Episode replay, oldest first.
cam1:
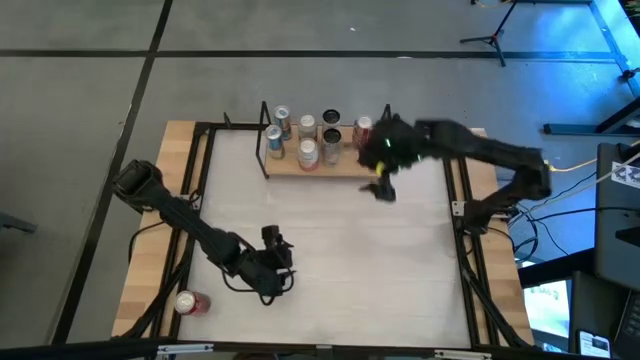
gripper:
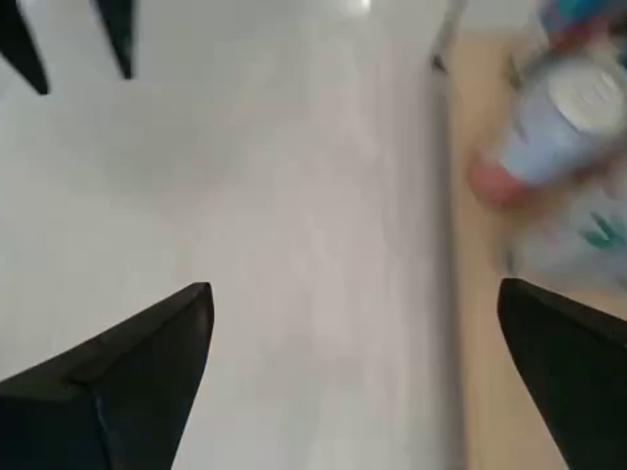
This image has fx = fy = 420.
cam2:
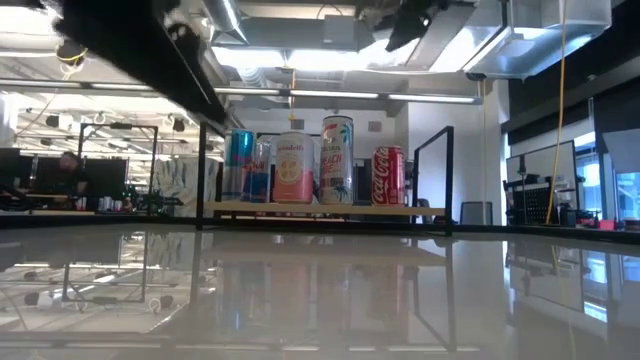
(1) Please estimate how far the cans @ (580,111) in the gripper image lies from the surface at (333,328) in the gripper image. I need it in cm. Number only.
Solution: 24.1
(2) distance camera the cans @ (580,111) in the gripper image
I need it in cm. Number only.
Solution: 24.0
